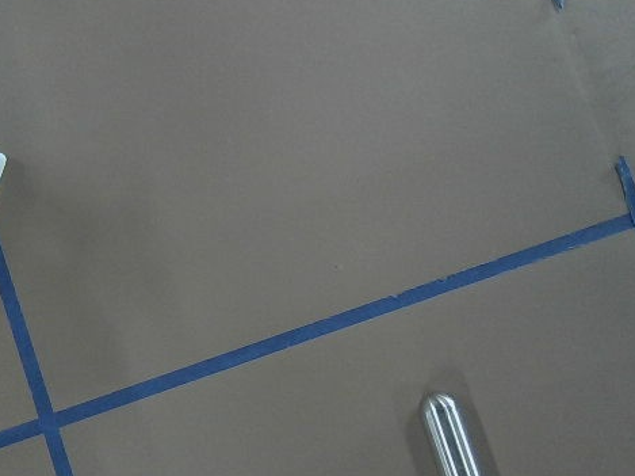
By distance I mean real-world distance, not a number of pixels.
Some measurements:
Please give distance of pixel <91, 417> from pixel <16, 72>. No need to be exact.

approximately 0.23 m

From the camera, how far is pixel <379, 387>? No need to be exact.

approximately 0.40 m

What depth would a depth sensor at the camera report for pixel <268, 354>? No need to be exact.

approximately 0.40 m

